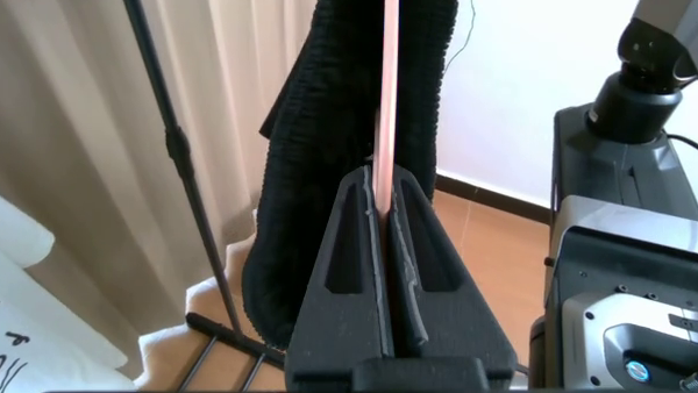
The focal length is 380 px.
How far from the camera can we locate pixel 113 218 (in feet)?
2.471

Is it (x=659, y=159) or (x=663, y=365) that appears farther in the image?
(x=659, y=159)

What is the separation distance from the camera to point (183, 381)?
3.638 feet

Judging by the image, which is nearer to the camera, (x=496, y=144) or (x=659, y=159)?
(x=659, y=159)

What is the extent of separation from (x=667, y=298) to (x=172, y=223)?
1023 millimetres

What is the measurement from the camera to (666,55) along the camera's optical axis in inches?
15.66

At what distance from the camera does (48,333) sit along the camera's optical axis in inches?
21.15

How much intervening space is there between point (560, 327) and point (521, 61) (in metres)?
1.105

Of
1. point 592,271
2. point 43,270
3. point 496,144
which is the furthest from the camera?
point 496,144

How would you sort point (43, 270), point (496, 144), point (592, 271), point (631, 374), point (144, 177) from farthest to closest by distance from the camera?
point (496, 144), point (144, 177), point (43, 270), point (592, 271), point (631, 374)

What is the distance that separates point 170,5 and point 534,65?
42.23 inches

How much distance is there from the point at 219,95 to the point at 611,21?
1113 millimetres

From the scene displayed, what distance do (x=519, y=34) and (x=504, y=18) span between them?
0.071m

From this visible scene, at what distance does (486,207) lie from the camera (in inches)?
66.38

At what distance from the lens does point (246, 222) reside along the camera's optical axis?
4.434 ft

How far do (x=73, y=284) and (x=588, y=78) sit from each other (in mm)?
1507

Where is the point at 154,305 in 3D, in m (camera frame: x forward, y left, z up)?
(1.013, 0.524, -0.293)

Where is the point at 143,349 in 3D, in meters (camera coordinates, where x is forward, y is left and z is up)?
(1.115, 0.609, -0.454)

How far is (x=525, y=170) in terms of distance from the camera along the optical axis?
4.871 ft

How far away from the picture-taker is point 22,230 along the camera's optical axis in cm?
50.5

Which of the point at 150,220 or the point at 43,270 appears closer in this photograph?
the point at 43,270

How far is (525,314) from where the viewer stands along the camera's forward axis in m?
1.352

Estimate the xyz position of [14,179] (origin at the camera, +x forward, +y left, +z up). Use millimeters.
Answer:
(623, 556, 28)
